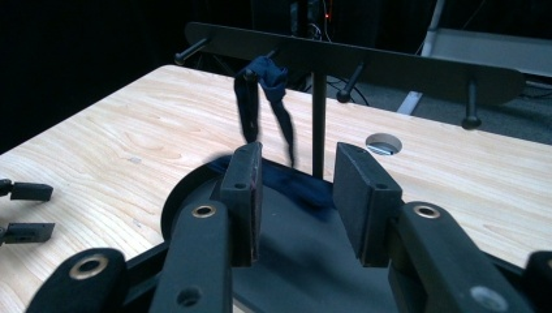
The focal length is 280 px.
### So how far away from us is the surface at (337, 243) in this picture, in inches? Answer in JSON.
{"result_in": 11.5}

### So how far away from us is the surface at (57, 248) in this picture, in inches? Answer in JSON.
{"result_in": 12.7}

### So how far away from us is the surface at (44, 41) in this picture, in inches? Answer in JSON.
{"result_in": 37.0}

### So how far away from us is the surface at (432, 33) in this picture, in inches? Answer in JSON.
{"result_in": 52.3}

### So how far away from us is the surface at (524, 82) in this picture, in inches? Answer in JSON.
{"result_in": 6.2}

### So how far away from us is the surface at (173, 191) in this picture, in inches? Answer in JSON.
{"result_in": 13.1}

